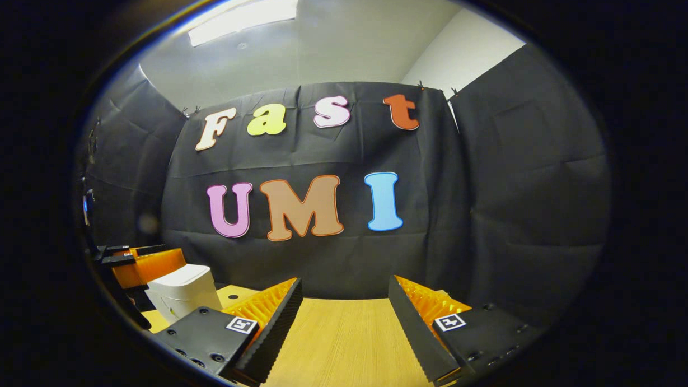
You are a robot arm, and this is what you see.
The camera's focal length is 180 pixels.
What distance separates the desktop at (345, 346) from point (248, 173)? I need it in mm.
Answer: Approximately 936 mm.
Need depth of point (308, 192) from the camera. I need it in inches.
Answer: Approximately 33 in.
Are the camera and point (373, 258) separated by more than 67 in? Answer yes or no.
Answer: No.
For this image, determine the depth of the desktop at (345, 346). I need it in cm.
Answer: Approximately 35 cm.
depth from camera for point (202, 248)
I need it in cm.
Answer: Approximately 75 cm.
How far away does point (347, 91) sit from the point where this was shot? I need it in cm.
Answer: Approximately 103 cm.
